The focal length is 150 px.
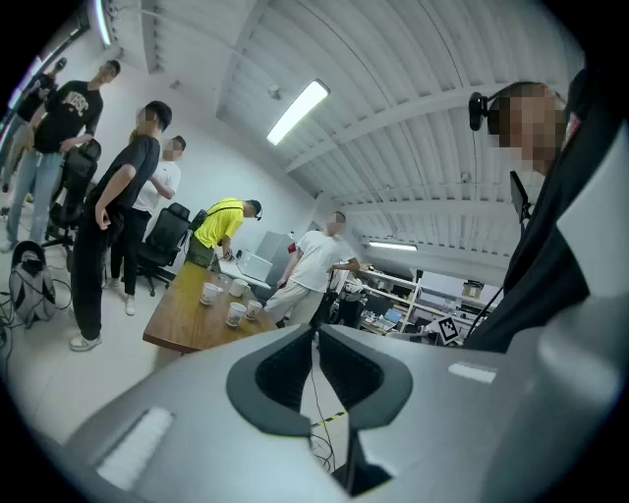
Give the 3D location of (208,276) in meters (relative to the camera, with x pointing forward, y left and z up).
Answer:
(0.990, 0.810, -0.205)

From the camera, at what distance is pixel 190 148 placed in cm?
168.1

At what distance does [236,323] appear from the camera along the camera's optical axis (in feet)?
1.857

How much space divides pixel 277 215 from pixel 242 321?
7.935 ft

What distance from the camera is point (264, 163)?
8.220 feet

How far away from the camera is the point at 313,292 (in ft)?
4.835

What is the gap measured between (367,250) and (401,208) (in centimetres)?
228.4

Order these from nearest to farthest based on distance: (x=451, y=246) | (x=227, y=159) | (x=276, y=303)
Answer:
(x=276, y=303)
(x=227, y=159)
(x=451, y=246)

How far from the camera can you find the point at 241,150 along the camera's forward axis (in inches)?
86.40

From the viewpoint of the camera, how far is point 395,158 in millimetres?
1673

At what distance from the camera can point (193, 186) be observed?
72.42 inches

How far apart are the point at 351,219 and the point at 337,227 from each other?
2501mm

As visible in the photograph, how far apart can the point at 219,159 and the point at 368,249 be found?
171.76 inches

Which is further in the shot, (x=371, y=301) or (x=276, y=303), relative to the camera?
(x=371, y=301)

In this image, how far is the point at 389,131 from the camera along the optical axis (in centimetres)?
137.2

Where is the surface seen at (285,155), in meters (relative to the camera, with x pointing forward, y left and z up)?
(2.648, 0.576, 1.890)

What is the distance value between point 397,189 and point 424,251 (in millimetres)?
1991

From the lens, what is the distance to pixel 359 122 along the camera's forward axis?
1.396 metres

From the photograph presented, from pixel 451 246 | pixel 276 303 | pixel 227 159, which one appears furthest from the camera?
pixel 451 246

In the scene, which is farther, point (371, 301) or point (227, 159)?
point (371, 301)

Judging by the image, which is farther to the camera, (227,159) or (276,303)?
(227,159)

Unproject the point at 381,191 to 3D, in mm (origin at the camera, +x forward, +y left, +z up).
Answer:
(2370, -1184, 1035)

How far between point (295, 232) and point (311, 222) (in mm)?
395
